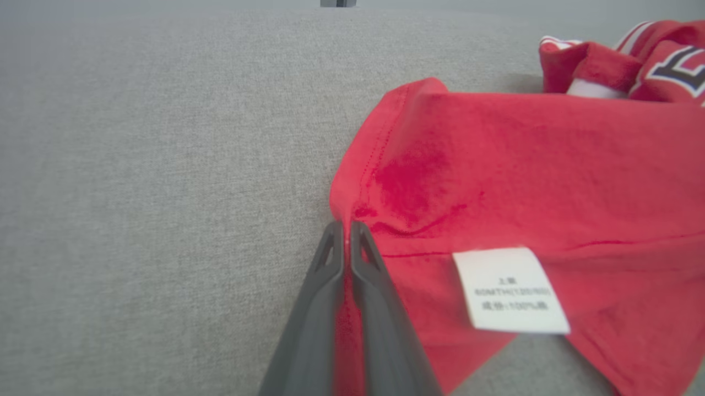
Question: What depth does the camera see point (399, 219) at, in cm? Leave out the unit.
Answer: 12.0

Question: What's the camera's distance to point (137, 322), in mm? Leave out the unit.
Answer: 99

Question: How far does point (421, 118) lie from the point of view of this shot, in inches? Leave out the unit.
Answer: 4.6

